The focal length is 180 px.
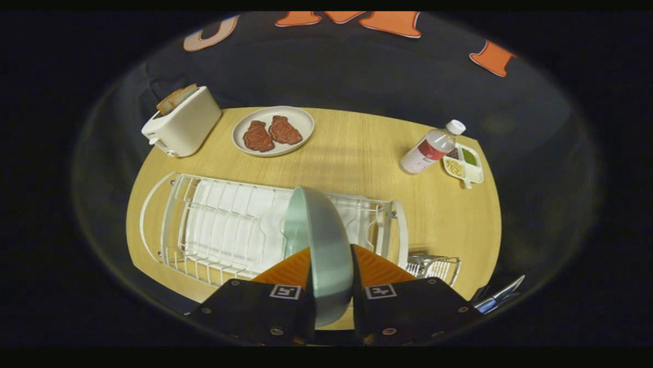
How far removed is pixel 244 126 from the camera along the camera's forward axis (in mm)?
418

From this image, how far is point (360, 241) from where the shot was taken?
1.053 feet

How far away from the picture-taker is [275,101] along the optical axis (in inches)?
20.91

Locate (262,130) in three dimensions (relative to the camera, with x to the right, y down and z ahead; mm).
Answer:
(-161, -155, 412)

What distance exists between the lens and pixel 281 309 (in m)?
0.06

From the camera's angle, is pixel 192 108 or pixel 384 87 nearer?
pixel 192 108

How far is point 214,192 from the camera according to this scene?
1.111ft

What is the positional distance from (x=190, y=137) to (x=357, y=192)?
1.441ft

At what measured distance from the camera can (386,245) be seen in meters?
0.26

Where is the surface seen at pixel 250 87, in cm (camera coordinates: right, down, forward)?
(-25.3, -36.9, 47.7)

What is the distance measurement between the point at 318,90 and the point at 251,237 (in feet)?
1.62

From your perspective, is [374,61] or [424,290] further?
[374,61]

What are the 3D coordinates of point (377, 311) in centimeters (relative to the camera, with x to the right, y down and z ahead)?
(2.1, 6.0, 5.3)

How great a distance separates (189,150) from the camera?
0.36 metres

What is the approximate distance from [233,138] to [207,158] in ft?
0.31

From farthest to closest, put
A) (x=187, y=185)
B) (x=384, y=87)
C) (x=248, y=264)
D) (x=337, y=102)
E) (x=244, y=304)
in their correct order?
(x=337, y=102) → (x=384, y=87) → (x=187, y=185) → (x=248, y=264) → (x=244, y=304)

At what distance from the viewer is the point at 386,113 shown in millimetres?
521

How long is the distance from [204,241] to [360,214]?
33.2 centimetres

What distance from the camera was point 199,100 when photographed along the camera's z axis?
1.073 feet

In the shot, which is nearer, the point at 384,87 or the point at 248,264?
the point at 248,264

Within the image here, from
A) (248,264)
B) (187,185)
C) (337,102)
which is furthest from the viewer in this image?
(337,102)

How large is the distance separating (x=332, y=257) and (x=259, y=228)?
259 mm

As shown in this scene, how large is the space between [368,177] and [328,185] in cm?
9.3
